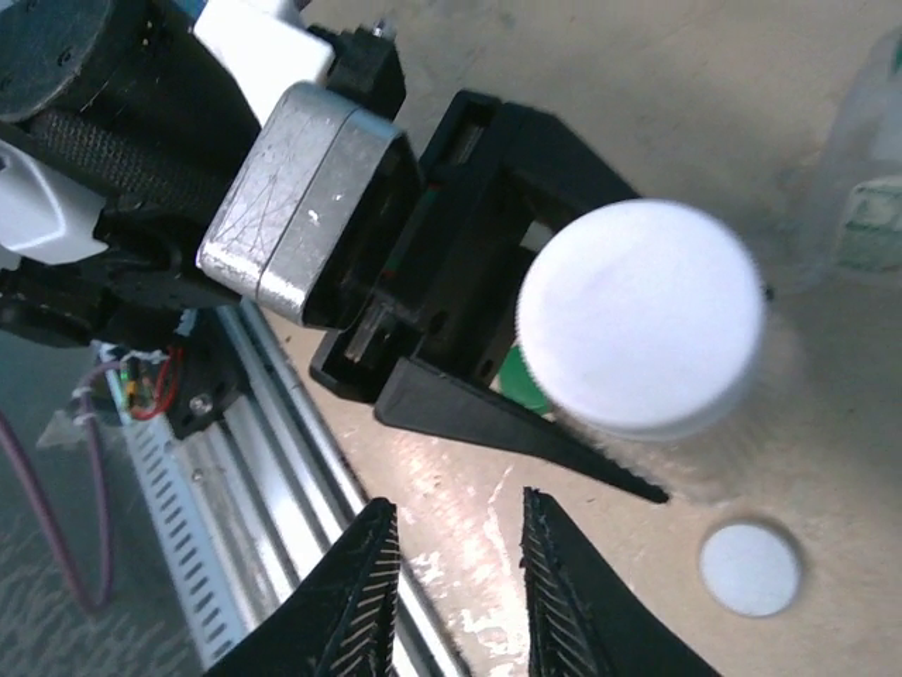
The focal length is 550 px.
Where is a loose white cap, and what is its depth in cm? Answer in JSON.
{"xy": [750, 569], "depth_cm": 23.6}
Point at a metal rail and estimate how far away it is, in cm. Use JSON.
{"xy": [255, 467], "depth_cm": 37.1}
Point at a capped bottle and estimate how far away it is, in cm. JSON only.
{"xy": [641, 334], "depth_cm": 9.0}
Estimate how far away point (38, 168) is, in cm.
18.8
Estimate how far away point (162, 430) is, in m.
0.414
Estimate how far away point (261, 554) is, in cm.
35.0
